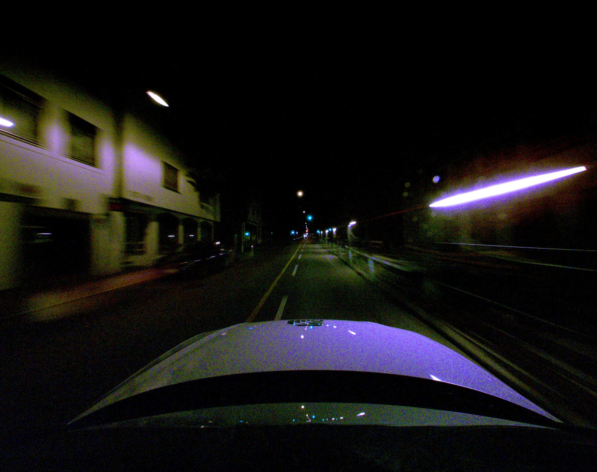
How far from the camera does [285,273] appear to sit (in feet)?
30.0

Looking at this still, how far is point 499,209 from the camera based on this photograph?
14026 mm

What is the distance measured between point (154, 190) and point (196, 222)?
211 inches

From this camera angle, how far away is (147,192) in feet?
35.9

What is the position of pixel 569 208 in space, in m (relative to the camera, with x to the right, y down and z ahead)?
(20.49, -2.00, 17.16)

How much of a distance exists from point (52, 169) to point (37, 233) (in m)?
2.08

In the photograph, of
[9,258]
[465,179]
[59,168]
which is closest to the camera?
[9,258]

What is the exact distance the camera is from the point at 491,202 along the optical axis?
14.6 m

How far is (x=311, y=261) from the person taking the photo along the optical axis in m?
13.0

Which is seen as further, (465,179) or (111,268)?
(465,179)

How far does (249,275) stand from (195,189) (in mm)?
8558

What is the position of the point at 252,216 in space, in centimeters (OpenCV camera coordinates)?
(-739, -262, 3274)

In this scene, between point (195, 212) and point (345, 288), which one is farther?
point (195, 212)

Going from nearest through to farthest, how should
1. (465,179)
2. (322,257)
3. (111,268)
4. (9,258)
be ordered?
1. (9,258)
2. (111,268)
3. (322,257)
4. (465,179)

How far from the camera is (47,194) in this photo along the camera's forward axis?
701 centimetres

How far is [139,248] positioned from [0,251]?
6.13 meters

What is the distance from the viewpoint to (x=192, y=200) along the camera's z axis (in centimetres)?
1523

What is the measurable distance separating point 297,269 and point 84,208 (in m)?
8.45

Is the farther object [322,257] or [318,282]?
[322,257]

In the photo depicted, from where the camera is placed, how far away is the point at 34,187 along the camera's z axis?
6687 millimetres

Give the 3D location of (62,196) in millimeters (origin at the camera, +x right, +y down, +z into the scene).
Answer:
(-8128, -1296, 7577)

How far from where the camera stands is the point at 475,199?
1598 cm

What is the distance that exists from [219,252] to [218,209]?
9828mm
